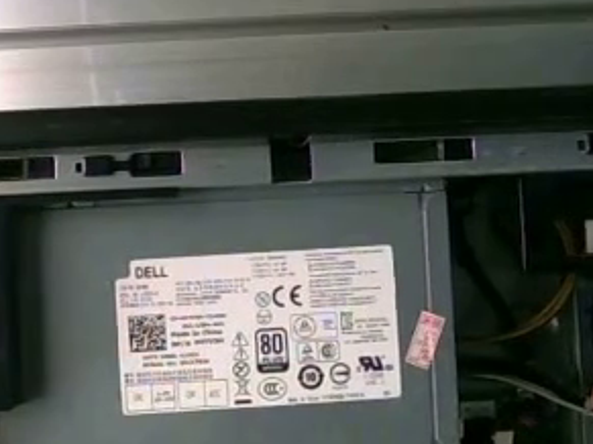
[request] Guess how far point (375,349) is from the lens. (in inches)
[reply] Roughly 8.9 in
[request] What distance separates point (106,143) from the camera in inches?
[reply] Roughly 8.2 in
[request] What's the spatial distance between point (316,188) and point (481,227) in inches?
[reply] Roughly 7.1 in
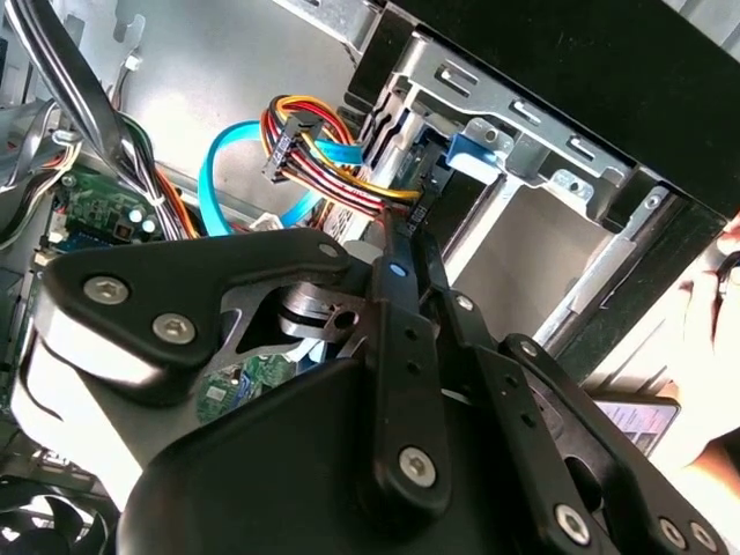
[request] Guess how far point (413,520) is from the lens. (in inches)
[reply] Roughly 2.4 in
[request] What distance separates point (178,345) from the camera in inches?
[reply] Roughly 2.7 in
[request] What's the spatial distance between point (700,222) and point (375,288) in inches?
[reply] Roughly 4.5 in
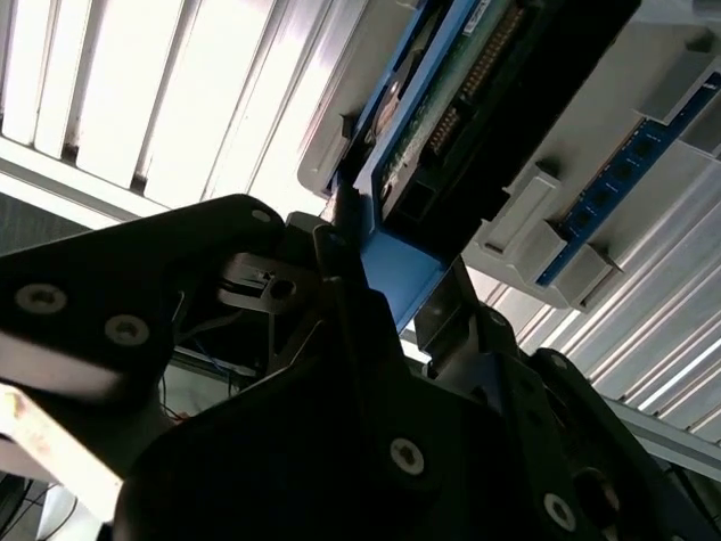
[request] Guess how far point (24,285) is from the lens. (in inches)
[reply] Roughly 2.5 in
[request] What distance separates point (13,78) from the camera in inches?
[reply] Roughly 9.1 in
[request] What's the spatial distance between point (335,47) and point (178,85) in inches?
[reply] Roughly 3.4 in
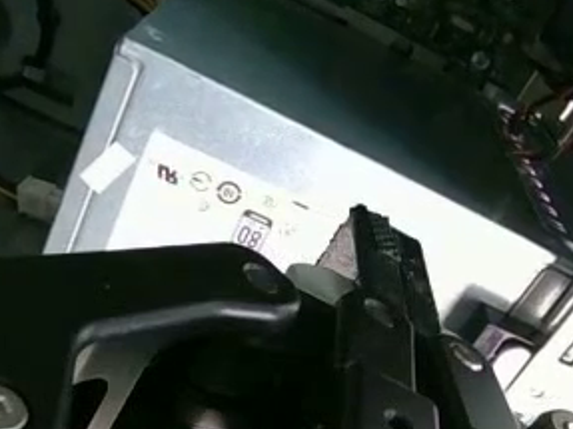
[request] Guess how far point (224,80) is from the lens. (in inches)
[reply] Roughly 8.3 in
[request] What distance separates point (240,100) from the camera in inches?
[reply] Roughly 8.2 in
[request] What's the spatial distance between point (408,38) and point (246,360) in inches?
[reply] Roughly 9.9 in
